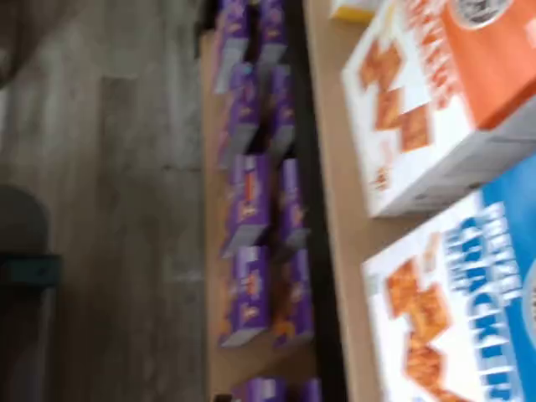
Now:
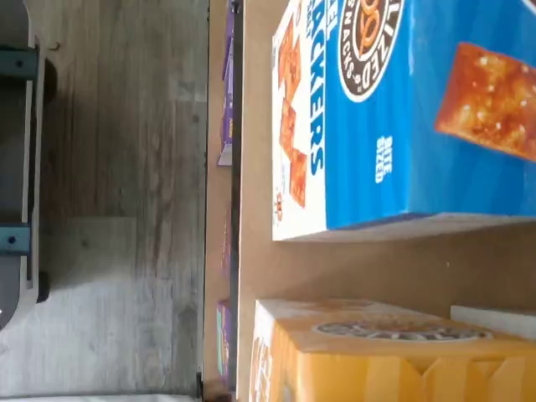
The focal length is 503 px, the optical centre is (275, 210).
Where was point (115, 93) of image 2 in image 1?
[109, 279]
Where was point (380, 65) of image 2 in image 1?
out of view
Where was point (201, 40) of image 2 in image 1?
[193, 223]
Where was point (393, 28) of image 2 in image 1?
out of view
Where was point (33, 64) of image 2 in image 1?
[56, 271]
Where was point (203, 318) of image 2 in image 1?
out of view
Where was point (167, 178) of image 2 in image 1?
[162, 365]
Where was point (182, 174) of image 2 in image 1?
[179, 358]
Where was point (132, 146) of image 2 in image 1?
[126, 332]
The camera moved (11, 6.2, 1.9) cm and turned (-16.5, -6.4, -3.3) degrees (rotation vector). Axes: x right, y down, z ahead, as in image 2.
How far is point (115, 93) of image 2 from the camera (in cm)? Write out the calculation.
In image 1: (109, 279)
Lens distortion: small
Without the rotation = (109, 279) rotated by (16.5, 6.4, 3.3) degrees = (170, 125)
Shift in x = 170 - 115 = 55 px
Pixels from centre = 170 - 275 = -105 px
Depth = (focal length * move right - pixels from centre * move ahead) / shift = (503 * 11 - (-105) * 1.9) / 55 = (5533 - (-199.5)) / 55 = 5732.5 / 55 = 104.2 cm
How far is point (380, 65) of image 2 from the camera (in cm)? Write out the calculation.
In image 1: out of view, so can't triangulate
Estimated depth ≈ 15.8 cm
